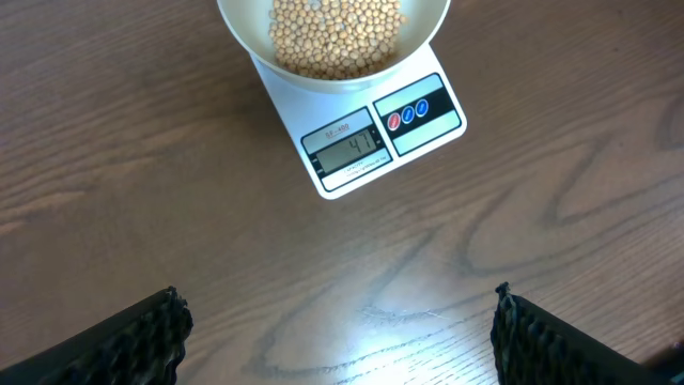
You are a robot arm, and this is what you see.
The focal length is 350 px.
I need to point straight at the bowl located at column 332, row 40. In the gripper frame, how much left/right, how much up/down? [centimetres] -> Left by 1.0 cm / up by 5.9 cm.
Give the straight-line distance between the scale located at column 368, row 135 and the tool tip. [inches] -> 9.3 in.
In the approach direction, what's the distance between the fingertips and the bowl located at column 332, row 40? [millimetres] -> 246 mm.
